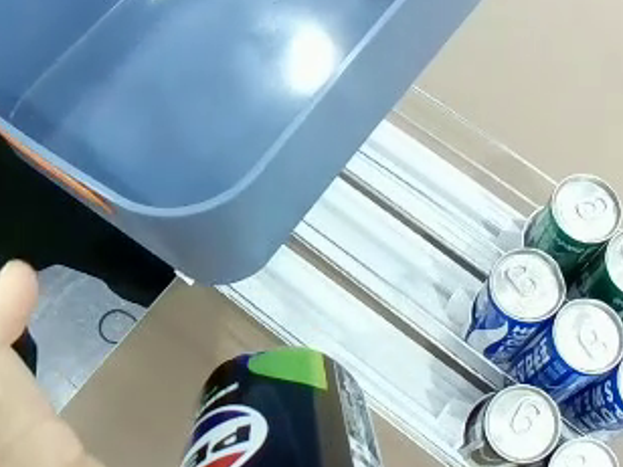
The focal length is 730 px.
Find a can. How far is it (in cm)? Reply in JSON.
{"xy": [520, 296], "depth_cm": 46.3}
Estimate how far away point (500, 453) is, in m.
0.45
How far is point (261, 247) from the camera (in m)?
0.34
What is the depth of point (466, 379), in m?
0.59
